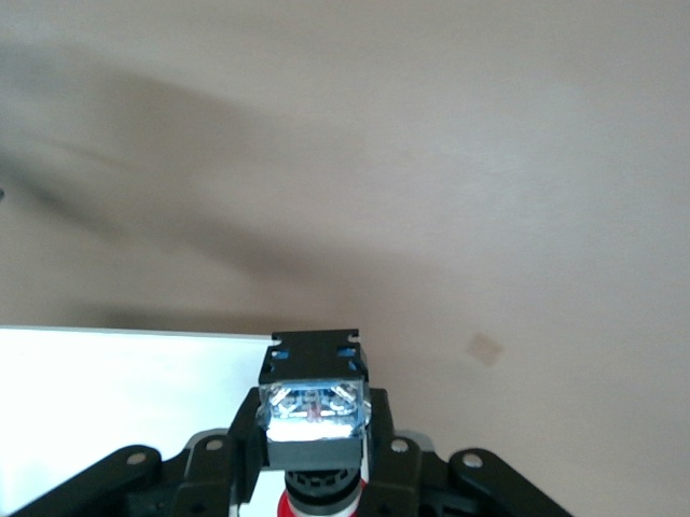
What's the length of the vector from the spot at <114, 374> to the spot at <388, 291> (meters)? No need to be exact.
0.24 m
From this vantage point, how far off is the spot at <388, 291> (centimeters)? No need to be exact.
41 cm
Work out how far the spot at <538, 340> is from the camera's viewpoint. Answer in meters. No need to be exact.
0.39 m
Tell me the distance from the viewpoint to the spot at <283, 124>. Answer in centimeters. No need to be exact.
40 cm
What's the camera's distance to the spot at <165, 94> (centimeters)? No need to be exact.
41 cm
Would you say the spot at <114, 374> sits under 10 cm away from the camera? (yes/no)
No
